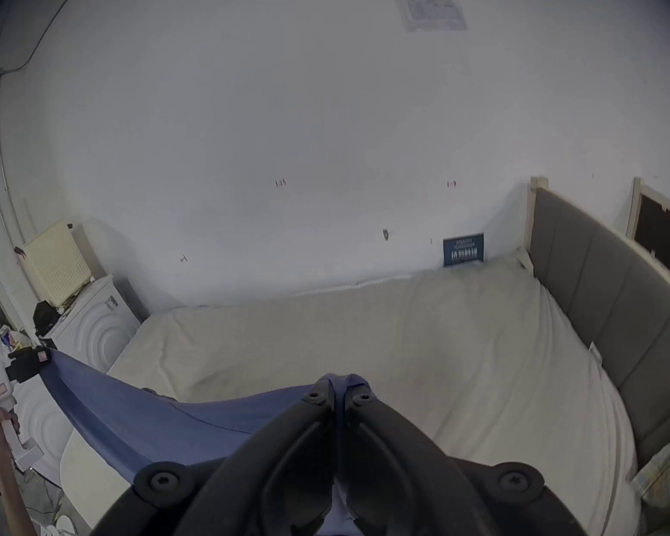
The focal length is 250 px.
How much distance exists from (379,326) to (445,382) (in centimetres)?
28.6

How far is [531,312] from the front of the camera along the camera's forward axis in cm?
58.2

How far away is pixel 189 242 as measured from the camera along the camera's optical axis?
105.7cm

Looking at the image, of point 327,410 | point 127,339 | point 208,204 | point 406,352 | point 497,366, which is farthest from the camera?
point 127,339

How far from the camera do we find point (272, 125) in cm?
75.8

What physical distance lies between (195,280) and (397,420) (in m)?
1.342

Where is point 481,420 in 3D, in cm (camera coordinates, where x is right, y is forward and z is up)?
(31.9, 40.3, -32.8)

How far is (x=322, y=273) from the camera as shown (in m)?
1.047

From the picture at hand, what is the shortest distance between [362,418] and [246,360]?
2.600 ft

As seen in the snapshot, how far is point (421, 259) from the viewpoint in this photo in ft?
3.133

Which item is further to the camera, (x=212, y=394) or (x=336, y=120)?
(x=336, y=120)

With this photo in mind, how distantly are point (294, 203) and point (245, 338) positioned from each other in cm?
54.1

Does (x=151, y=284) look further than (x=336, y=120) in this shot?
Yes

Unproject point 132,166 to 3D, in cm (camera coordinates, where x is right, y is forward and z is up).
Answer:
(-99.0, 87.2, 50.3)

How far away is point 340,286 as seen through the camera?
40.66 inches

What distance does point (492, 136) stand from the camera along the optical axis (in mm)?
670

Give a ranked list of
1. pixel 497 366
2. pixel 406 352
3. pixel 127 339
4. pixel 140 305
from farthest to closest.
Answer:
pixel 140 305 > pixel 127 339 > pixel 406 352 > pixel 497 366

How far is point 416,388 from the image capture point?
53.4 centimetres

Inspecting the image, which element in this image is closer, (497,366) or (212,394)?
(497,366)

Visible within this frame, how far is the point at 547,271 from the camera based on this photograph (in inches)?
25.01

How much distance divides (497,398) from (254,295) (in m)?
1.080

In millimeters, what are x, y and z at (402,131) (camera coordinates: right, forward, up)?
(225, 723, 456)

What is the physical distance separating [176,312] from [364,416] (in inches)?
55.65
